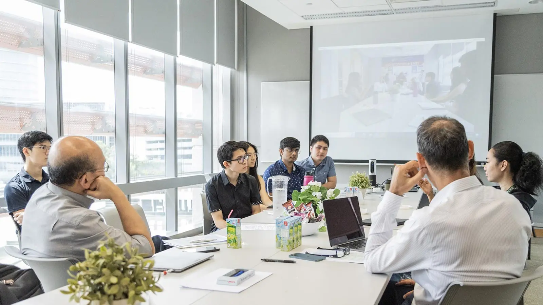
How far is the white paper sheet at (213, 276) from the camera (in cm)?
171.1
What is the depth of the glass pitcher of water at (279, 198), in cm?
318.4
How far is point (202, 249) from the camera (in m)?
2.225
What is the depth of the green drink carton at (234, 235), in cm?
226.8
